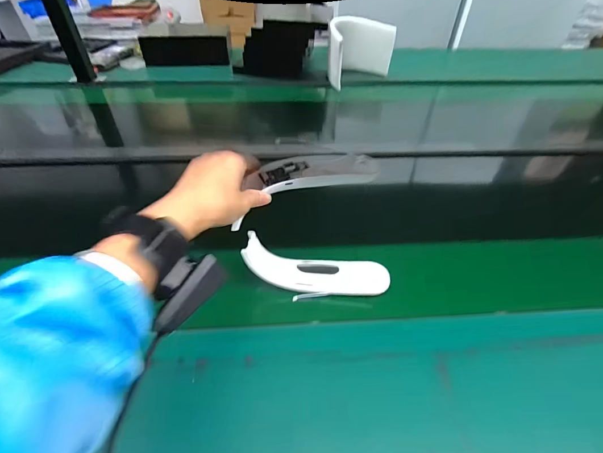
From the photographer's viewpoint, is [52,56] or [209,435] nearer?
[209,435]

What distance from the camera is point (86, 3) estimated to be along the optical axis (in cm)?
165.9

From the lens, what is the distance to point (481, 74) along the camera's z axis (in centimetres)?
136.1

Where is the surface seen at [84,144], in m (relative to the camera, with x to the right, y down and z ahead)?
(-1.030, -0.387, 1.520)

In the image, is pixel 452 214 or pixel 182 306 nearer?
pixel 182 306

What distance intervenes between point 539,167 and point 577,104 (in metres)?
0.381

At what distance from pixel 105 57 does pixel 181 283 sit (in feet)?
3.672

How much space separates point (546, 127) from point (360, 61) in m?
0.952

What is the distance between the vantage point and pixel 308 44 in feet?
3.172

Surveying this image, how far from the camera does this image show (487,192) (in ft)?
2.696

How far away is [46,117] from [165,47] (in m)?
0.824

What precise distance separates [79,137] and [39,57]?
438 millimetres

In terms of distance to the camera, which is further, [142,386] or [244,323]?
[244,323]

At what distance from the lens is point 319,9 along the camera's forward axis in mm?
1583

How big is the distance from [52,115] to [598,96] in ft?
7.391

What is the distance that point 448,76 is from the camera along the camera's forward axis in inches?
54.47

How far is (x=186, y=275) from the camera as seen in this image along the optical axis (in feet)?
0.843

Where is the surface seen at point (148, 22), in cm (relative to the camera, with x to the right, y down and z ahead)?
(-70.7, -94.2, 148.3)

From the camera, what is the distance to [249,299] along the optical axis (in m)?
0.542

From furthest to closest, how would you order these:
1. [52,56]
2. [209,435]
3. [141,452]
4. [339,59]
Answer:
[52,56]
[339,59]
[209,435]
[141,452]

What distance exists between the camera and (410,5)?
121.7 centimetres

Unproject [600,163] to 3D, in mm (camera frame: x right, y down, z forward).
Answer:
(1231, -257, 1298)

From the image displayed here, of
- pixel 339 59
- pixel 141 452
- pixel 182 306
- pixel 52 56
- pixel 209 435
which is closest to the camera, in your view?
pixel 182 306
